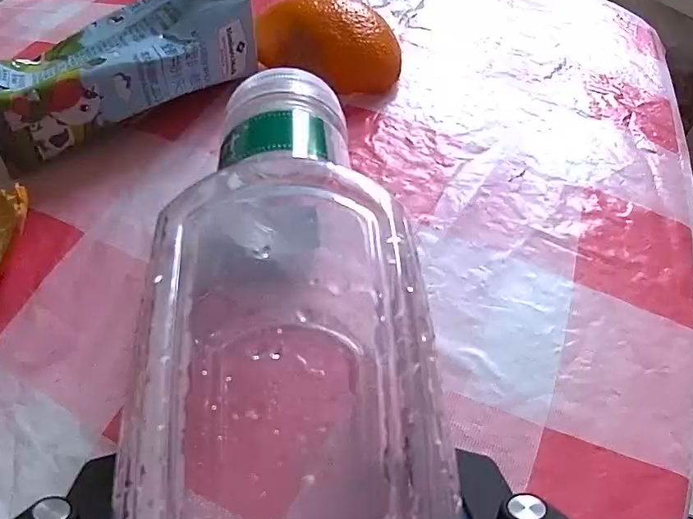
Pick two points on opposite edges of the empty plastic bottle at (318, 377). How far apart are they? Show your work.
Actual span ≈ 5.6 cm
Endpoints: (134, 377), (437, 377)
Apparent span = 437 - 134 = 303 px
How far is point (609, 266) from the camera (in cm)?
15.5
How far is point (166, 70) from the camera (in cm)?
18.6
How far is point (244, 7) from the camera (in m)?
0.19
